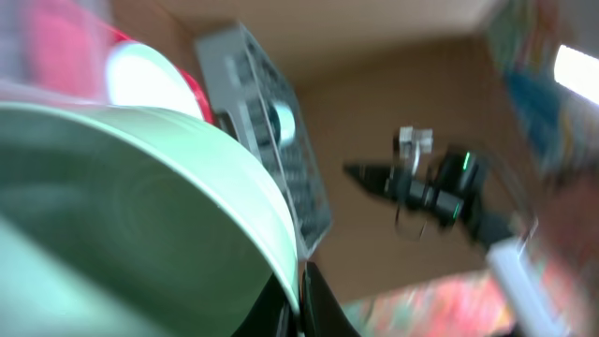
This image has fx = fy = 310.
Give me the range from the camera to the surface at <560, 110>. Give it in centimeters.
about 249 centimeters
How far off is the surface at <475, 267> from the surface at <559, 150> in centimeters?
about 218 centimeters
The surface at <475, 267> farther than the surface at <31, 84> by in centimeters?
about 78 centimeters
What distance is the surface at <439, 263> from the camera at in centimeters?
about 104 centimeters
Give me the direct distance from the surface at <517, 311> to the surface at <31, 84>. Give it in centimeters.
about 70 centimeters
